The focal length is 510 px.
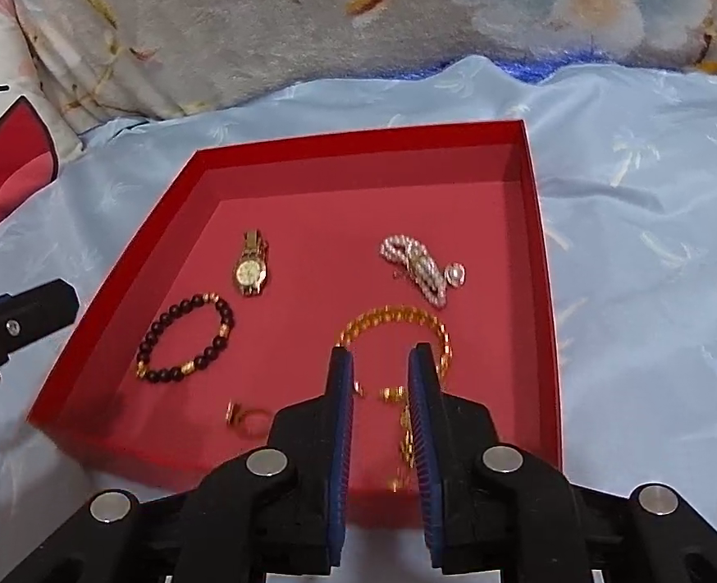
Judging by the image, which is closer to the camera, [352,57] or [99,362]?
[99,362]

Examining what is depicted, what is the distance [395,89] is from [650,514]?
0.42m

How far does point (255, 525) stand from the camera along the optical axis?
2.73 inches

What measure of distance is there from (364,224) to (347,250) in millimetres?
25

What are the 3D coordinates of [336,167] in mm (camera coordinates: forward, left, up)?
(354, 16, 88)

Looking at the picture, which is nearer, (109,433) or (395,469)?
(395,469)

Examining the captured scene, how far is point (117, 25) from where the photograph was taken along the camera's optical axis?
1.446ft

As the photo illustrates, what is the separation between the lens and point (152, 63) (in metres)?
0.48

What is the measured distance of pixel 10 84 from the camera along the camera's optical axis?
1.446ft

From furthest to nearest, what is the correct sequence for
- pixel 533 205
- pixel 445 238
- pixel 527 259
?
pixel 445 238, pixel 527 259, pixel 533 205

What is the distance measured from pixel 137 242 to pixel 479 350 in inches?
8.56

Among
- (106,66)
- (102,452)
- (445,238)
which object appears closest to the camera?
(102,452)

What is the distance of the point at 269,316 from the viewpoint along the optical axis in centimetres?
29.9

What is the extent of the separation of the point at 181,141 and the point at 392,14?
234 mm

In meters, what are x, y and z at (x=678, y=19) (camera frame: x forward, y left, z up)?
(0.321, -0.272, 0.224)

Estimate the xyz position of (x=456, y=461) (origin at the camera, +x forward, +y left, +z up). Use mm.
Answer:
(81, -16, -29)

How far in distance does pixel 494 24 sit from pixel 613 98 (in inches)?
5.03

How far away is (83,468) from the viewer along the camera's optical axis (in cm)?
24.4

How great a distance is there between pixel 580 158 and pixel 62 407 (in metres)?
0.35

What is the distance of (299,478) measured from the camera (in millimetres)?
80

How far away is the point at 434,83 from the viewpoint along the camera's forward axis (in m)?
0.41

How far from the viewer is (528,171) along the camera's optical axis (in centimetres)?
27.3

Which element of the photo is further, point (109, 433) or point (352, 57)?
point (352, 57)
